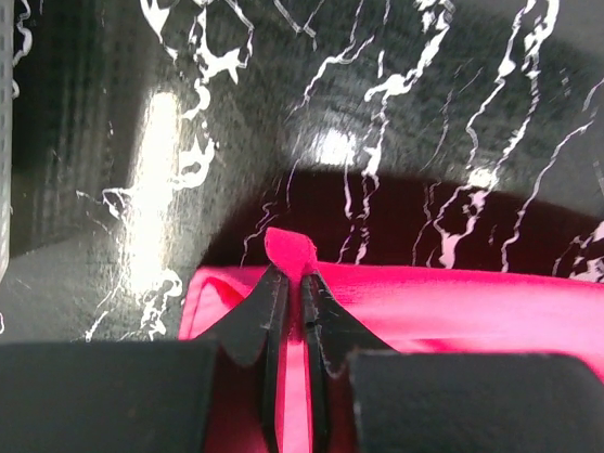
| extra depth of the point at 204,48 over the point at 323,308 | 0.088 m |
| the point at 323,308 to the point at 4,183 straight line | 0.174 m |
| camera depth of the point at 4,183 | 0.194 m |
| the point at 509,138 depth | 0.222 m |
| est. distance the point at 106,228 to the point at 63,271 | 0.038 m |
